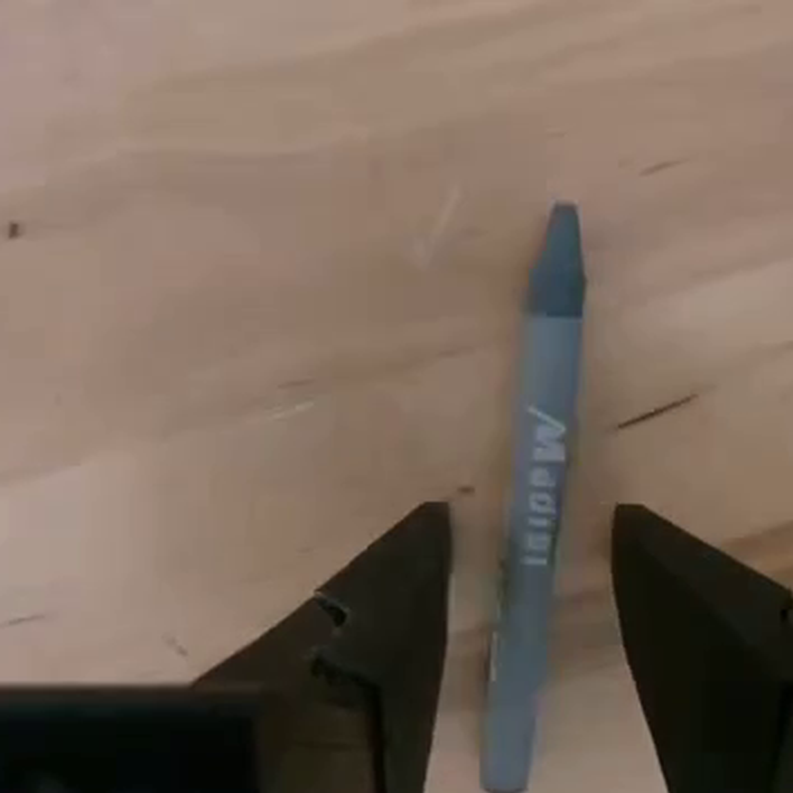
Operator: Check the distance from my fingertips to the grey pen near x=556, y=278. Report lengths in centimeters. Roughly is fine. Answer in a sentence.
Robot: Distance from the claw tips to the grey pen near x=556, y=278 is estimated at 4 cm.
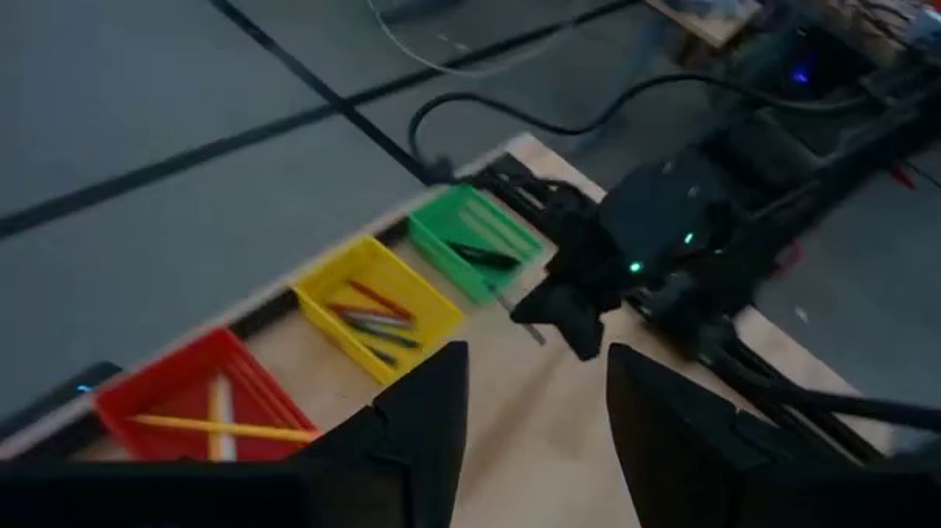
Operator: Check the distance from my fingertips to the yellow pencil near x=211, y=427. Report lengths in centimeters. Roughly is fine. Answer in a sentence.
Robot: Distance from the claw tips to the yellow pencil near x=211, y=427 is estimated at 42 cm.
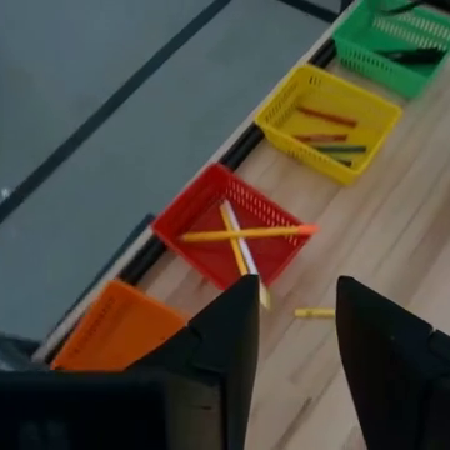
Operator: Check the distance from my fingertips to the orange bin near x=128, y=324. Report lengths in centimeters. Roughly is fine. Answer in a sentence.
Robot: Distance from the claw tips to the orange bin near x=128, y=324 is estimated at 41 cm.
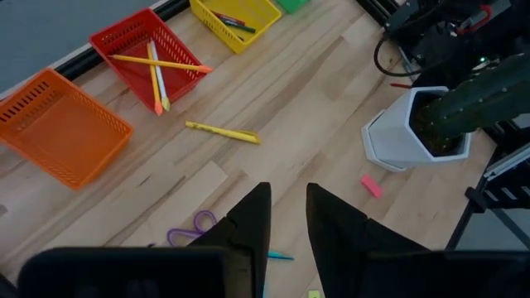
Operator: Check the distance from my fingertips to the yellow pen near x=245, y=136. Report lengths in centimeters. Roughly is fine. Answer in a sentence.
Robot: Distance from the claw tips to the yellow pen near x=245, y=136 is estimated at 38 cm.
